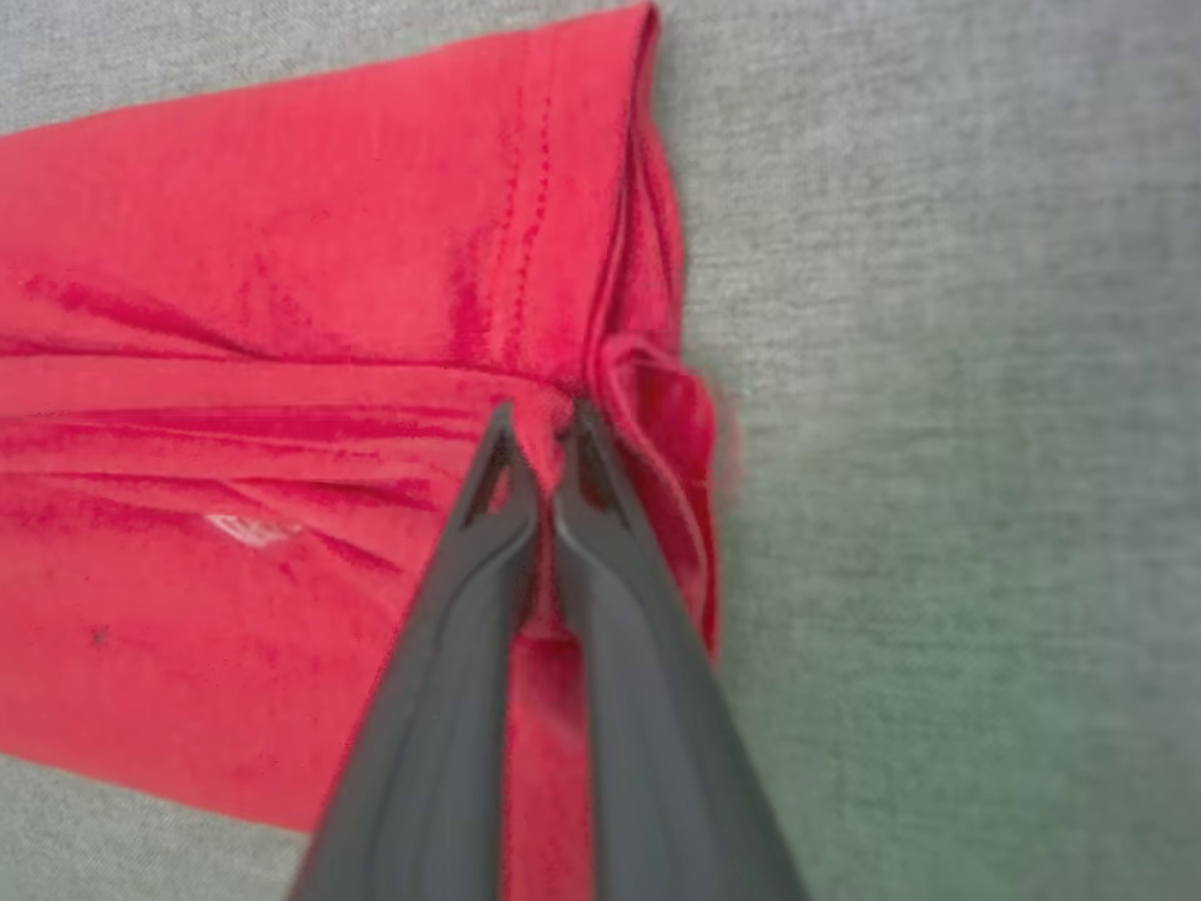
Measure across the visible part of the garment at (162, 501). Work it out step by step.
Actual span ≈ 13.7 cm
Endpoints: (91, 117), (220, 810)
Span in the image = √((220 − 91)² + (810 − 117)²) = 705 px
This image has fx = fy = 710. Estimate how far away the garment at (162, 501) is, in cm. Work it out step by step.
Depth = focal length × actual span ÷ span in the image = 710 × 13.7 ÷ 705 = 13.8 cm
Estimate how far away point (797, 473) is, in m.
0.099
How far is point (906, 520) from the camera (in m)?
0.094
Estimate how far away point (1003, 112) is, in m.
0.092
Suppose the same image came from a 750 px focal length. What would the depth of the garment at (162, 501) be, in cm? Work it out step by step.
Depth = focal length × actual span ÷ span in the image = 750 × 13.7 ÷ 705 = 14.6 cm
